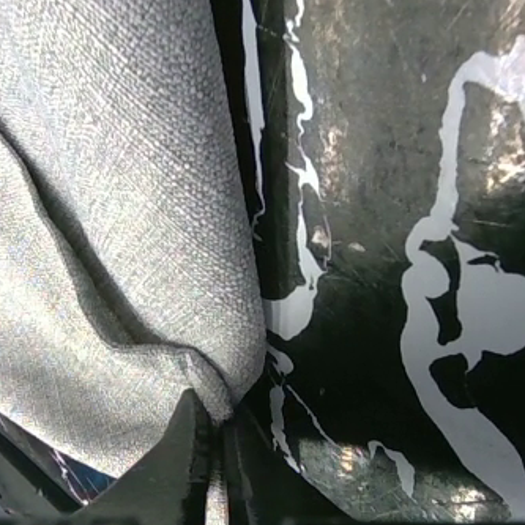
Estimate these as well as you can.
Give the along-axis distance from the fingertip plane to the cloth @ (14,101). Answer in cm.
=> Something like 4 centimeters.
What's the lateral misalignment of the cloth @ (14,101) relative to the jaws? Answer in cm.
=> Maybe 4 centimeters to the left.
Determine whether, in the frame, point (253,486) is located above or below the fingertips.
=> In the frame, point (253,486) is below the fingertips.
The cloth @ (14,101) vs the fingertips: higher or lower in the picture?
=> In the picture, the cloth @ (14,101) appears higher than the fingertips.
